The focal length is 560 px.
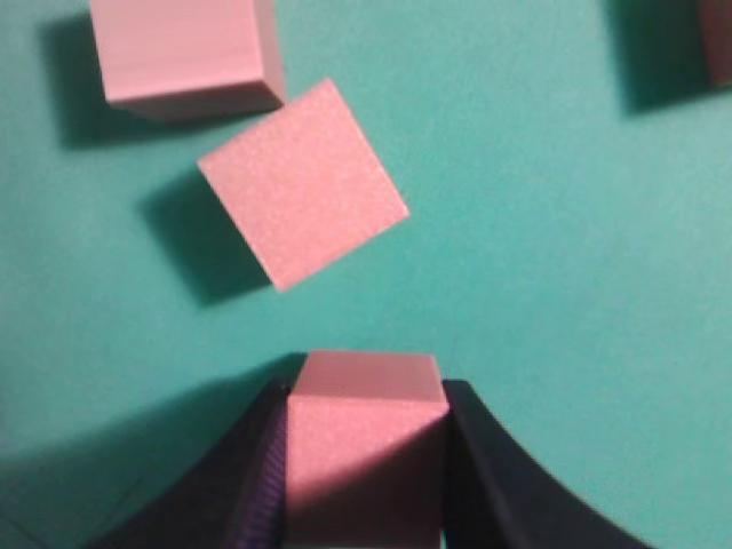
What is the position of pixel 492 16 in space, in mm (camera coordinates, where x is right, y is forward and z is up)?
(29, 133, 56)

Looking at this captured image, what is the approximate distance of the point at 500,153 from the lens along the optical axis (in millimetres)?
136

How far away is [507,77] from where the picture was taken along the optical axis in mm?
134

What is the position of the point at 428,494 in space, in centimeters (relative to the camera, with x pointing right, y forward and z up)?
(1.1, 10.2, -4.4)

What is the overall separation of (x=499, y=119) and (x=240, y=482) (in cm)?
9.9

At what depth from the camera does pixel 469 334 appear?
0.458 feet

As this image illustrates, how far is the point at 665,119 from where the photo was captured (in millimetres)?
135

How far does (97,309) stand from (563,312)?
115 mm

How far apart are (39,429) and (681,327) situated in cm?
16.1

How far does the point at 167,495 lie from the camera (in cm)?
7.5

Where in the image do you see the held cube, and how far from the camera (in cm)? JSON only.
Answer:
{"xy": [364, 439], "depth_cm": 10.1}

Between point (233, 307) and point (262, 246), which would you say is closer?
point (262, 246)

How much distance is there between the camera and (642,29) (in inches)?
5.24

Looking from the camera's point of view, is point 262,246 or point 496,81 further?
point 496,81

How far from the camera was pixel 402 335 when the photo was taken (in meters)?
0.139

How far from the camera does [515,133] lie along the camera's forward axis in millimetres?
135

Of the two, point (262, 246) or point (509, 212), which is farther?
point (509, 212)

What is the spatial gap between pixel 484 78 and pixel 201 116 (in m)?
0.067
